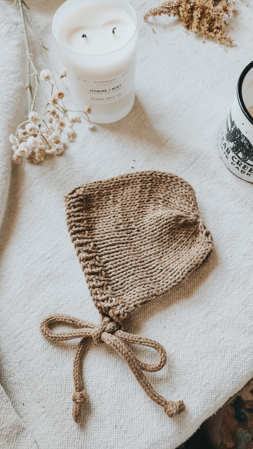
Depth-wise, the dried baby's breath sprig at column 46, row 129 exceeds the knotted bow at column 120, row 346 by 0.07 m.
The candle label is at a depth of 0.35 m.
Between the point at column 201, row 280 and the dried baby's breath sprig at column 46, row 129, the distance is 0.24 m.
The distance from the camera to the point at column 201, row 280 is 0.37 m.
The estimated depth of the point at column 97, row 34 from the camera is 0.34 m.
